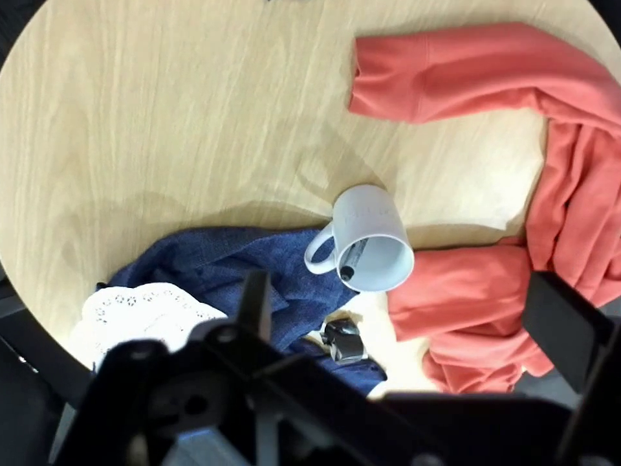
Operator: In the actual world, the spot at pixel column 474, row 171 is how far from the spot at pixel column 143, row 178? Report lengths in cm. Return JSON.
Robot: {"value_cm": 42.6}
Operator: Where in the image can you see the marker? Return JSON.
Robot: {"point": [353, 255]}
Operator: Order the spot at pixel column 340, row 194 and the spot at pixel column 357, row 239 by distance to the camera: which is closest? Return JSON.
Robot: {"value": "spot at pixel column 357, row 239"}
